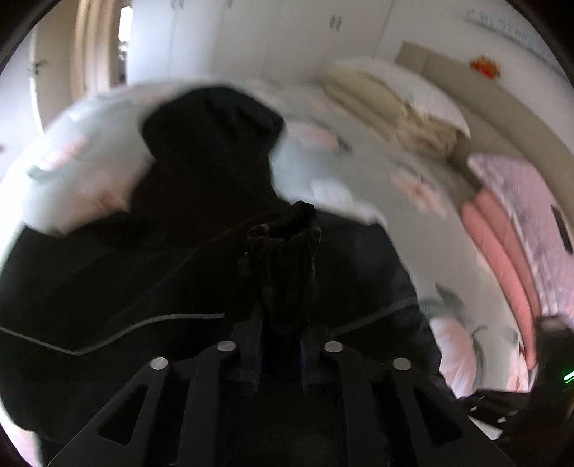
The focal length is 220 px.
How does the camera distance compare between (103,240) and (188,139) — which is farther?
(188,139)

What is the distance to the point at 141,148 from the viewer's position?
355 millimetres

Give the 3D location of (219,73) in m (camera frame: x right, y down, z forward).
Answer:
(-0.499, -1.371, 1.324)

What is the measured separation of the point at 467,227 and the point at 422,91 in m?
0.539

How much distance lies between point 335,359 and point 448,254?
47.6 centimetres

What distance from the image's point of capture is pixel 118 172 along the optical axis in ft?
0.987

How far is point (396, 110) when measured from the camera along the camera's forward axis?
62.8cm

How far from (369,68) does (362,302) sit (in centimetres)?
108.9

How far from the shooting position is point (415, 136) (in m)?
0.701

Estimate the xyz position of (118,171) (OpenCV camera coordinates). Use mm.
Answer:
(-296, -132, 303)

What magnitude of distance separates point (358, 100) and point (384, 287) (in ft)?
3.037

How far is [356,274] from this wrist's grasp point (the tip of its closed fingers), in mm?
159

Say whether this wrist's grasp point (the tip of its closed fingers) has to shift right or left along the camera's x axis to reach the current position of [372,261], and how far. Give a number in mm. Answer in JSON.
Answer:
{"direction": "right", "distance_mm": 130}

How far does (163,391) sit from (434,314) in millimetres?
373

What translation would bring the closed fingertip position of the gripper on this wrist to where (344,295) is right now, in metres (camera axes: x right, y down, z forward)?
(0.073, 0.024, 0.112)

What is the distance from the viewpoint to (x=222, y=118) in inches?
12.22

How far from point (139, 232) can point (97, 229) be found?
0.060 meters

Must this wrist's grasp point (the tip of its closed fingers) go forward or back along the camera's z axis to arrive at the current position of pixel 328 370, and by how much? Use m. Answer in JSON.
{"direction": "back", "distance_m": 0.064}

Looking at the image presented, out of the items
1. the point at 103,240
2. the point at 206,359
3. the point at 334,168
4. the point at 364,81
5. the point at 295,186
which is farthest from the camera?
the point at 364,81

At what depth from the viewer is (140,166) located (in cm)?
32.2

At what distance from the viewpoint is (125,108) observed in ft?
1.556

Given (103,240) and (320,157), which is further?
(320,157)

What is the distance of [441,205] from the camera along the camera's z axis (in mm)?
515

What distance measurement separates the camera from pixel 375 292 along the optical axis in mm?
249

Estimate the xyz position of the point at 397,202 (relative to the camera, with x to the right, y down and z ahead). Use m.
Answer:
(0.263, -0.095, 0.443)

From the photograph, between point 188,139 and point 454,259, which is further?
point 454,259

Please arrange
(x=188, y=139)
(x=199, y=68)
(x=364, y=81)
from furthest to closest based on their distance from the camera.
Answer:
(x=199, y=68)
(x=364, y=81)
(x=188, y=139)
